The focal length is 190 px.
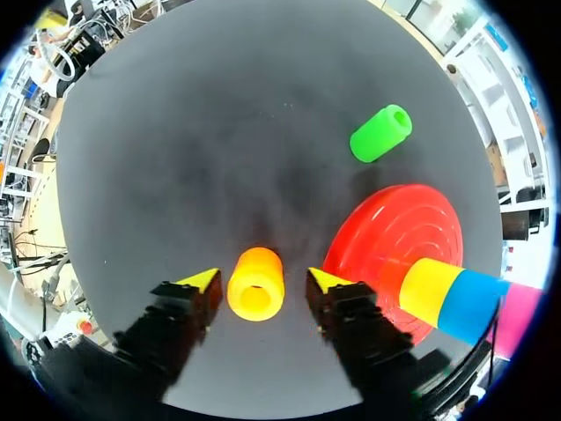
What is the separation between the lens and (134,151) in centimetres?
12.6

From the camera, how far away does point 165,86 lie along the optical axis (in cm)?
13.1

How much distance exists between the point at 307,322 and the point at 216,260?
0.286 feet

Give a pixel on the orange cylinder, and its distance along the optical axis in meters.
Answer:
(254, 282), 0.076 meters

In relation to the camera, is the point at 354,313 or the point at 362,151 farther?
the point at 362,151

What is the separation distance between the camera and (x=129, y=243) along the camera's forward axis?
4.83 inches

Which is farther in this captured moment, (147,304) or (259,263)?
(147,304)

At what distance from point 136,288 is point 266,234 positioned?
0.133 m

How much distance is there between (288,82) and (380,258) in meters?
0.160

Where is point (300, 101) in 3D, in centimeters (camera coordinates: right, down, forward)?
(1.8, -9.1, 13.6)

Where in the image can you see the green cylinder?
(380,132)

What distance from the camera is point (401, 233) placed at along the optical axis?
0.112 m

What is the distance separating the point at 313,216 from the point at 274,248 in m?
0.036

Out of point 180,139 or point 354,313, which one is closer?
point 354,313

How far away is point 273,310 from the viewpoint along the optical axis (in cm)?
7.7

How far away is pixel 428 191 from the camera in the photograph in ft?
0.384

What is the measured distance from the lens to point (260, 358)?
0.124 m

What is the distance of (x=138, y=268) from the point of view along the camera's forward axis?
122 millimetres

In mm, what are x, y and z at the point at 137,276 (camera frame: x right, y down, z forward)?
(-125, 60, 122)
